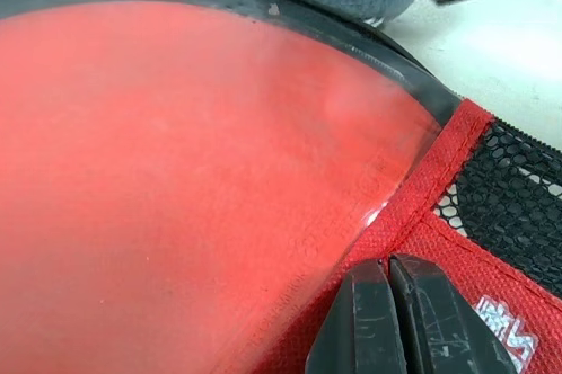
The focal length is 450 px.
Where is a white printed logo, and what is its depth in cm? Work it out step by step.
Position in the image: (519, 344)
Edge pixels: (487, 296), (530, 359)
Apparent span = √((530 - 487)² + (359 - 296)²) = 76 px
Physical span ≈ 1.7 cm
Distance = focal length · physical span / apparent span = 450 · 1.7 / 76 = 10.1 cm
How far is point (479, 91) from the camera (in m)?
0.23
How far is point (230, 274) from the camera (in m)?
0.10
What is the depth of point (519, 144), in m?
0.14
